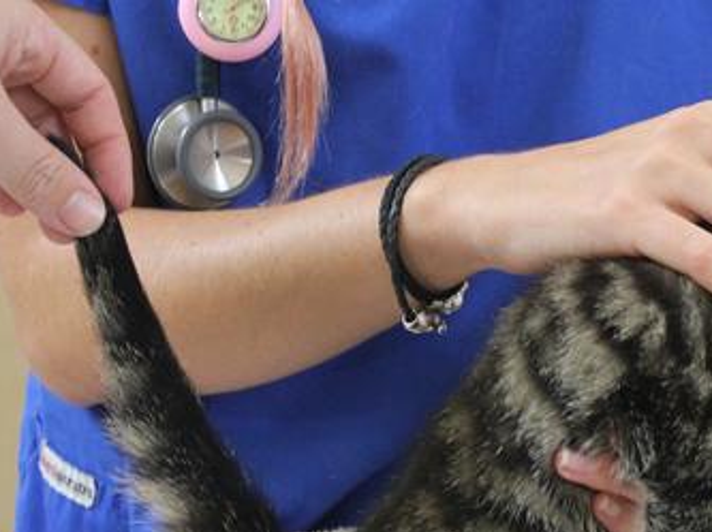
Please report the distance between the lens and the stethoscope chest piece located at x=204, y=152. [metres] About 0.920 metres
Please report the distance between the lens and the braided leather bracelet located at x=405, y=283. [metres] About 0.880 metres
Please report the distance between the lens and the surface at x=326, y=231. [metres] About 0.888 metres
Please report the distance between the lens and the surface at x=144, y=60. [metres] About 0.925 metres
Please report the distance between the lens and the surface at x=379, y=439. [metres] About 0.985 metres
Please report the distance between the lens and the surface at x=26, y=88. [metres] About 0.784 metres
